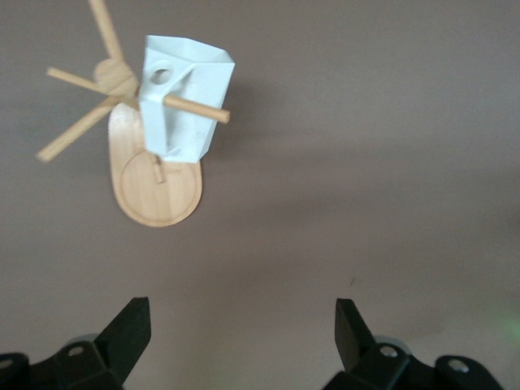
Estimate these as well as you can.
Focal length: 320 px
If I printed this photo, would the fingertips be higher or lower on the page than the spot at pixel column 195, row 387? higher
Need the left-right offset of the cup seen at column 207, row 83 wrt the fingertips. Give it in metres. 0.039 m to the left
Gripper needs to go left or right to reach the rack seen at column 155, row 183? left
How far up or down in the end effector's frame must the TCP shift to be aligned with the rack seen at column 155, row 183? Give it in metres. 0.057 m up
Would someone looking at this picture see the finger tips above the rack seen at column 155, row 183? no
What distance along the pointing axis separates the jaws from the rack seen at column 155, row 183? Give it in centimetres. ~34.8 cm
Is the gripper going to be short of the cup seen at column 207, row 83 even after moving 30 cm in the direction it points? no
